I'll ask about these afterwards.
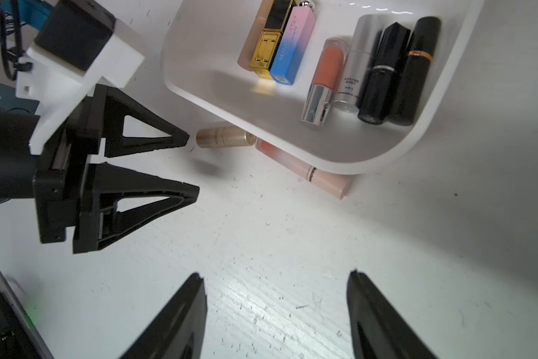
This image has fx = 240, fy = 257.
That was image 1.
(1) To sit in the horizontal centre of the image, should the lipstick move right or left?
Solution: left
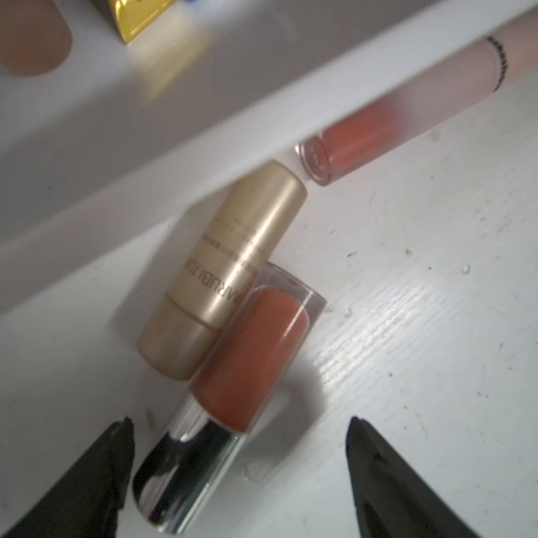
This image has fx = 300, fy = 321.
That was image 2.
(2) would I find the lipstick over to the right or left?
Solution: left
